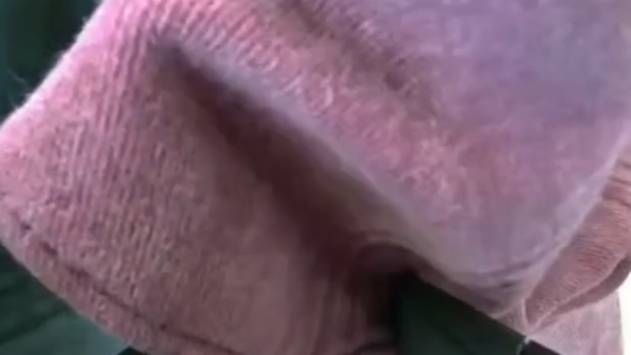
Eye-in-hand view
1. What is the distance between the camera and pixel (433, 142)? No need to be exact. Spell it out.
Nine centimetres
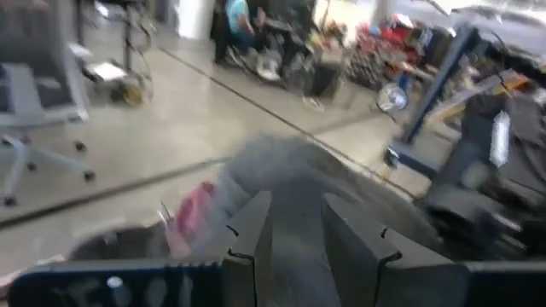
2. What is the distance between the camera and pixel (361, 232)? No need to be exact. Spell it out.
Seven centimetres
